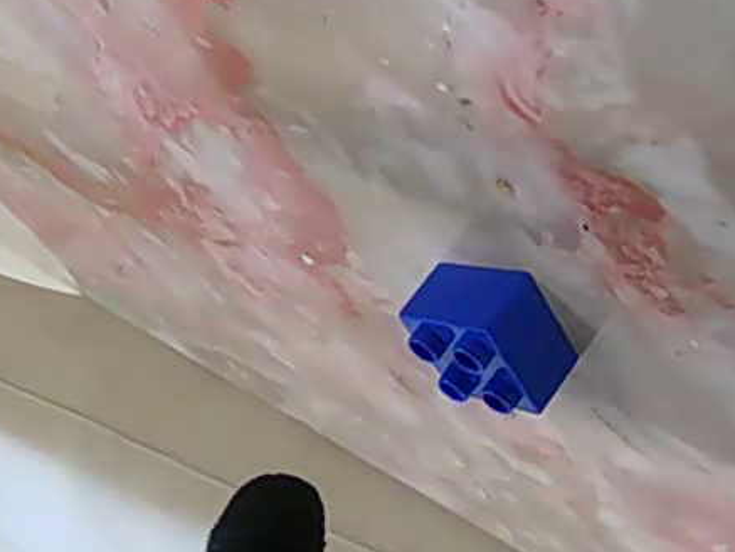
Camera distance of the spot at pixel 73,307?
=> around 482 millimeters
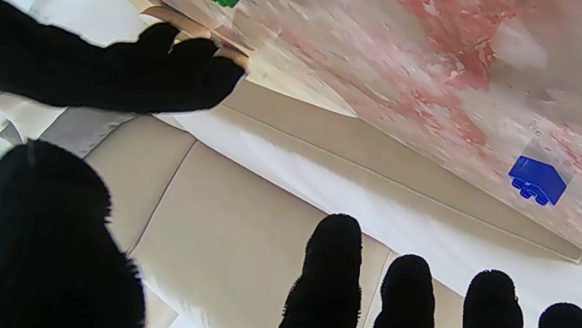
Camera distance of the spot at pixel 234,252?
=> around 618 millimeters
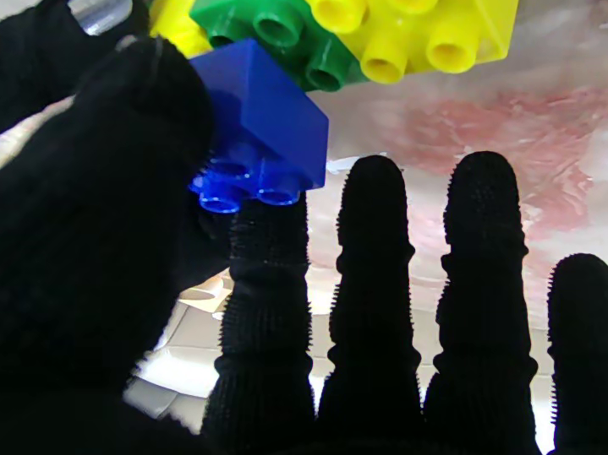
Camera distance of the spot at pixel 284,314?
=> around 140 millimeters
